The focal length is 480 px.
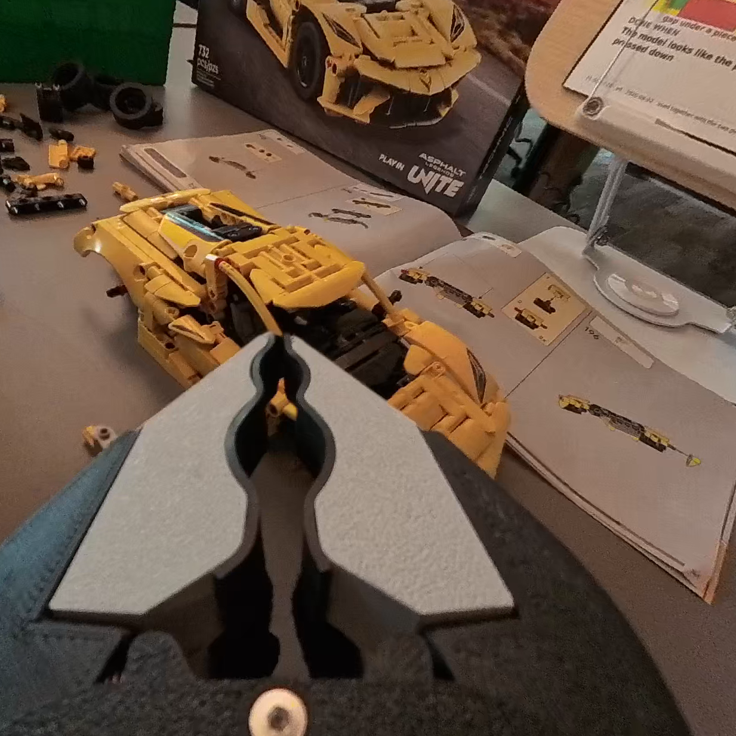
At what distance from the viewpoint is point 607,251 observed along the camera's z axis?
56.7 cm

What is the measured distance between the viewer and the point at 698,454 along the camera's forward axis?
1.158 ft

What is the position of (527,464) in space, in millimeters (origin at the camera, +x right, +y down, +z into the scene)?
(87, 57, 297)

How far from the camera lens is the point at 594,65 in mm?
389

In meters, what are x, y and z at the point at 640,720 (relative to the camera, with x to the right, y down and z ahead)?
(0.029, 0.039, 0.057)

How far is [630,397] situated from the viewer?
375 millimetres

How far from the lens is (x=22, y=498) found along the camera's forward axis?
0.593 feet

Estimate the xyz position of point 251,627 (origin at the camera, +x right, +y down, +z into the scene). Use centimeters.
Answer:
(-4.7, 10.2, 17.9)

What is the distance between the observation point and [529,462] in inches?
11.57

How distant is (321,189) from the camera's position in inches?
18.77

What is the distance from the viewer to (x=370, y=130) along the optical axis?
521 millimetres

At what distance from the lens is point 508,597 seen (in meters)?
0.068
